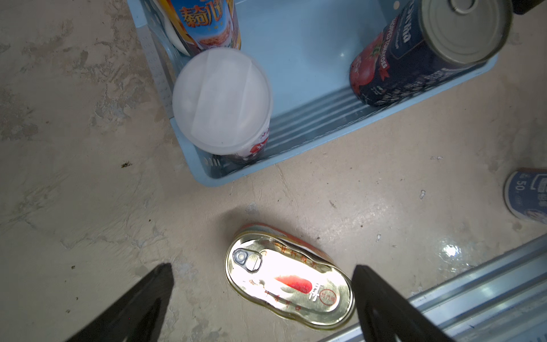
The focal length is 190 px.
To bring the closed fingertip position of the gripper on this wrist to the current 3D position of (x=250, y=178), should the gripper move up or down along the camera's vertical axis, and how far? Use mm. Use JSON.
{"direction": "up", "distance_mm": 36}

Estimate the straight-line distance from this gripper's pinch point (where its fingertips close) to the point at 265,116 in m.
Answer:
0.083

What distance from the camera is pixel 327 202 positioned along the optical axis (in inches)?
9.67

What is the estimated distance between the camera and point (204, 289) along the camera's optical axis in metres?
0.237

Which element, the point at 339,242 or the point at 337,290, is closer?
the point at 337,290

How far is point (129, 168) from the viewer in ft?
0.782

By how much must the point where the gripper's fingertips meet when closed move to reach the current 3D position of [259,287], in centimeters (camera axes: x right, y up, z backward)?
(-0.6, -6.8, -10.3)

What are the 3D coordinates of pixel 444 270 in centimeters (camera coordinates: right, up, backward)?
(23.5, -12.8, -25.0)

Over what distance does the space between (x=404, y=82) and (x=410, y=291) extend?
242mm

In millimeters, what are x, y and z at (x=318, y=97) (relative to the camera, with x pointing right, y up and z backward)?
(69, 82, -246)

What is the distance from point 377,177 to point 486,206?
0.154 metres

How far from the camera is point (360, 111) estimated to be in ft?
0.811

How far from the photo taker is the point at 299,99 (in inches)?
9.64

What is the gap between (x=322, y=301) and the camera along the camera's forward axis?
20.1 cm

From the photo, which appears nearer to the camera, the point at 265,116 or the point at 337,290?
the point at 265,116

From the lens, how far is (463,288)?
25.0 centimetres

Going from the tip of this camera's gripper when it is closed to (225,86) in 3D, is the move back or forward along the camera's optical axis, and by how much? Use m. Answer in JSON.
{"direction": "forward", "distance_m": 0.022}

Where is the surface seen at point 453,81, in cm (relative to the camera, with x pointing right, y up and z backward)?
(16.9, 7.1, -17.2)

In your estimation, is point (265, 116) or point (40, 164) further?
point (40, 164)

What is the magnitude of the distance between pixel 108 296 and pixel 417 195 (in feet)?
1.332

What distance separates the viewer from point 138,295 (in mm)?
72

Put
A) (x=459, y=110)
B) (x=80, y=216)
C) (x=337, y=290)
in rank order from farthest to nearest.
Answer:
(x=459, y=110), (x=80, y=216), (x=337, y=290)

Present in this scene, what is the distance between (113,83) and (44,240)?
198 millimetres

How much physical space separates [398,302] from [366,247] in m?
0.203

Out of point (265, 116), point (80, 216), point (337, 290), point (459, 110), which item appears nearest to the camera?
point (265, 116)

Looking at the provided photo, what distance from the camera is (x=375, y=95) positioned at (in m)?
0.221

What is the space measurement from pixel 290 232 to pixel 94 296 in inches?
9.80
